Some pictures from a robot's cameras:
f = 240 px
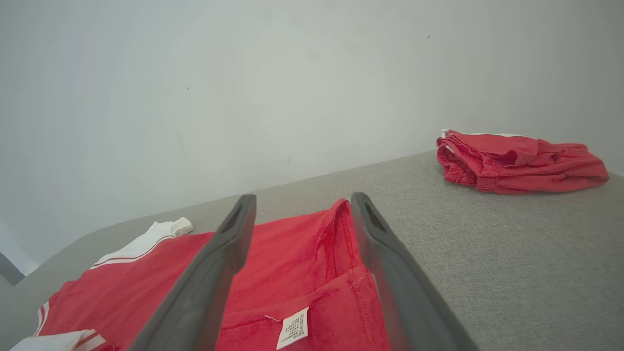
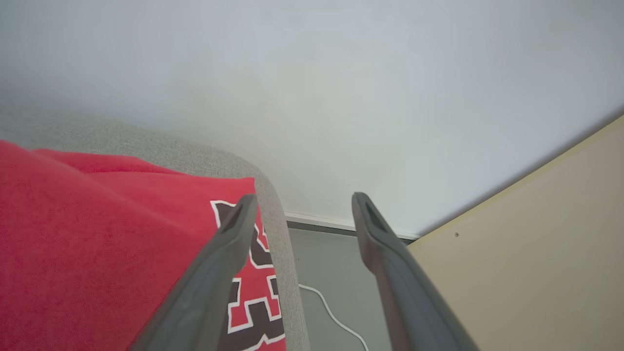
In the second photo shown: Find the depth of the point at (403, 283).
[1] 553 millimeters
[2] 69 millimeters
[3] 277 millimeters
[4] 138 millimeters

[2] 69 millimeters

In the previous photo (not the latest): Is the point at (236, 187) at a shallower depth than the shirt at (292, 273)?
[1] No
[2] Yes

[1] No

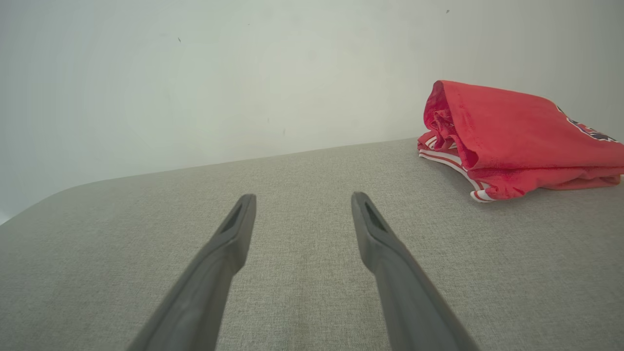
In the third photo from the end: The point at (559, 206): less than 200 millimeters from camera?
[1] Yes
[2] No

[2] No

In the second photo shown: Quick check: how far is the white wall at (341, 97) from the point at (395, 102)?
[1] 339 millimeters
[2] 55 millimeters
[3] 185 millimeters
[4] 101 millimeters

[4] 101 millimeters

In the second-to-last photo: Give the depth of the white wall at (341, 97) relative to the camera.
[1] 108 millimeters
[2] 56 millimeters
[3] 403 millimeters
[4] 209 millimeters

[3] 403 millimeters

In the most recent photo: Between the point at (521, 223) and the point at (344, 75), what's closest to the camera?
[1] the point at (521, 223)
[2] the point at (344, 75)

[1] the point at (521, 223)

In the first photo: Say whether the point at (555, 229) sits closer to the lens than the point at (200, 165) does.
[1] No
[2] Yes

[2] Yes

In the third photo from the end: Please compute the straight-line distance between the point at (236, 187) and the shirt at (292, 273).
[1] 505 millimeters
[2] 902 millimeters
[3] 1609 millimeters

[1] 505 millimeters

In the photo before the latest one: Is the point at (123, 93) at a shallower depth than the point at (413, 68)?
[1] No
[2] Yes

[2] Yes

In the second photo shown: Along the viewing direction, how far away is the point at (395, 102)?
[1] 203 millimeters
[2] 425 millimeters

[2] 425 millimeters

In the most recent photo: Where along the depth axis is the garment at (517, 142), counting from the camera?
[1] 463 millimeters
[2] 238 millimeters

[2] 238 millimeters

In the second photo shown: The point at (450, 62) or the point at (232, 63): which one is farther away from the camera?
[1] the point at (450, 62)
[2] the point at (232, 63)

[1] the point at (450, 62)

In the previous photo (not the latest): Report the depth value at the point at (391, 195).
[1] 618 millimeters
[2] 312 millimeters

[1] 618 millimeters

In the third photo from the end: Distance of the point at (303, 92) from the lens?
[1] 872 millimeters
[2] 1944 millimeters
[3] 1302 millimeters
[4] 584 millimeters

[4] 584 millimeters

